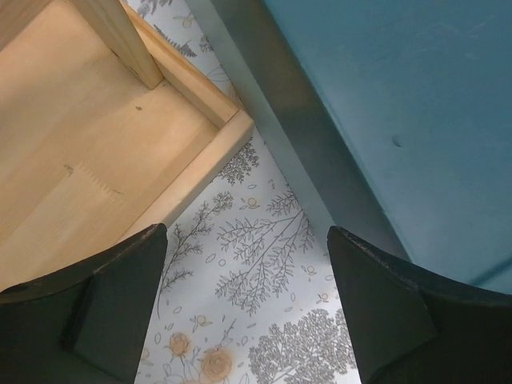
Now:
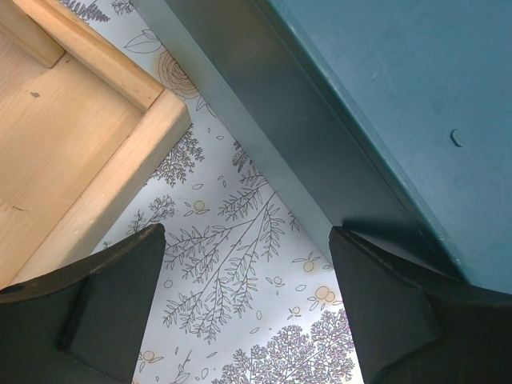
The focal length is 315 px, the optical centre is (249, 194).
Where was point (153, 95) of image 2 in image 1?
[231, 113]
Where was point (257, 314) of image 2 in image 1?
[291, 296]
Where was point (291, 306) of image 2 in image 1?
[320, 292]
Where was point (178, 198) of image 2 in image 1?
[235, 195]
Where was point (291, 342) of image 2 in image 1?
[318, 323]
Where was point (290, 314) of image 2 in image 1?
[319, 299]
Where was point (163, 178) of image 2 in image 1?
[226, 178]
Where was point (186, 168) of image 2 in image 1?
[244, 171]
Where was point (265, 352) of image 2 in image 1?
[295, 329]
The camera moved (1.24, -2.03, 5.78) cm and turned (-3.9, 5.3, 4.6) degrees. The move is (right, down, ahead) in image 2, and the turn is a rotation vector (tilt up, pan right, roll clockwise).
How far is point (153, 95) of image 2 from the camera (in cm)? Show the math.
Same point in image 1: (231, 113)
Lens distortion: small
With the camera's turn undone = (231, 113) rotated by (3.9, -5.3, -4.6) degrees = (193, 92)
Disparity in x = 193 - 153 = 40 px
Pixels from centre = 193 - 249 = -56 px
Depth = (focal length × move right - pixels from centre × move ahead) / disparity = (315 × 1.24 - (-56) × 5.78) / 40 = (390.6 - (-323.68)) / 40 = 714.28 / 40 = 17.9 cm
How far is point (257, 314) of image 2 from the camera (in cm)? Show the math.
Same point in image 1: (291, 296)
Lens distortion: small
With the camera's turn undone = (291, 296) rotated by (3.9, -5.3, -4.6) degrees = (268, 270)
Disparity in y = 270 - 314 = -44 px
Pixels from centre = 270 - 194 = 76 px
Depth = (focal length × move down - pixels from centre × move ahead) / disparity = (315 × (-2.03) - 76 × 5.78) / (-44) = (-639.45 - 439.28) / (-44) = -1078.73 / (-44) = 24.5 cm
